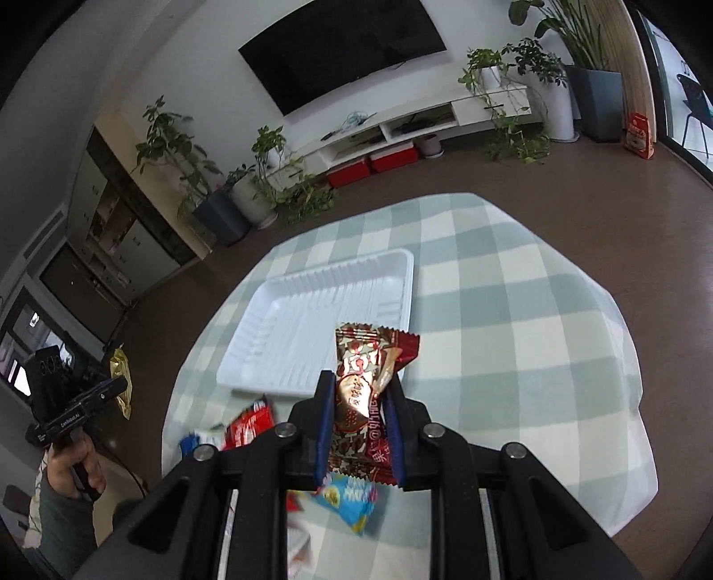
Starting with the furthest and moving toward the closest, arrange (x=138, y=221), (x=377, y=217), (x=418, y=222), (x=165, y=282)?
(x=165, y=282), (x=138, y=221), (x=377, y=217), (x=418, y=222)

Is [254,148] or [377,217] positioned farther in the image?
[254,148]

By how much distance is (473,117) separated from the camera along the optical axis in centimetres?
128.6

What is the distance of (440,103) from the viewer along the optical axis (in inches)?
50.83

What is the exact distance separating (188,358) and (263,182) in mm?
1873

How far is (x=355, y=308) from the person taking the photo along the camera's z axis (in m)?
0.35

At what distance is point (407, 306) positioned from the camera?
274 millimetres

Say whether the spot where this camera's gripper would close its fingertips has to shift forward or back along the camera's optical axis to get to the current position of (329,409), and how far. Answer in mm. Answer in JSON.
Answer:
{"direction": "back", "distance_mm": 37}

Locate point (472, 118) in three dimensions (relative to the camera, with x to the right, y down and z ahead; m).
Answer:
(0.723, -1.202, 1.298)

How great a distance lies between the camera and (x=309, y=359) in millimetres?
329

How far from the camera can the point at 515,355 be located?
0.705 feet

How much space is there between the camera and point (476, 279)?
0.950ft

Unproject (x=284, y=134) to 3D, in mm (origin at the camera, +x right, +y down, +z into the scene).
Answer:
(-591, -1429, 1833)

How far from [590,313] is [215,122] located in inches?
104.65

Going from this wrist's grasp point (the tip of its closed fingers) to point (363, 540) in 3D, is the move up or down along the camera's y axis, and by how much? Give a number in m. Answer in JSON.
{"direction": "down", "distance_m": 0.155}

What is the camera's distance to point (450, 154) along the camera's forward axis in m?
1.62

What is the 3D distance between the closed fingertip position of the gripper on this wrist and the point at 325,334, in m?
0.22

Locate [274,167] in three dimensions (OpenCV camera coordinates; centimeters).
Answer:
(-65.7, -112.4, 187.1)

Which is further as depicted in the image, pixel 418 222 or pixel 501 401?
pixel 418 222

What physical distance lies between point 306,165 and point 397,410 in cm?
208.1

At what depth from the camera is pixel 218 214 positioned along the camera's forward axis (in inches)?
83.23

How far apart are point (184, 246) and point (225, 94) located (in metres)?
1.79

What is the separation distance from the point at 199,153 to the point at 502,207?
2440 millimetres

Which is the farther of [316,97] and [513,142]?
[316,97]

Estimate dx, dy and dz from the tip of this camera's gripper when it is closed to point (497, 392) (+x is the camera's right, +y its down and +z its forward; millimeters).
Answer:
(118, 34, 75)

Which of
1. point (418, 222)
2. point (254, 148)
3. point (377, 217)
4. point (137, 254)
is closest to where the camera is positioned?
point (418, 222)

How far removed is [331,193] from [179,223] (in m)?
1.80
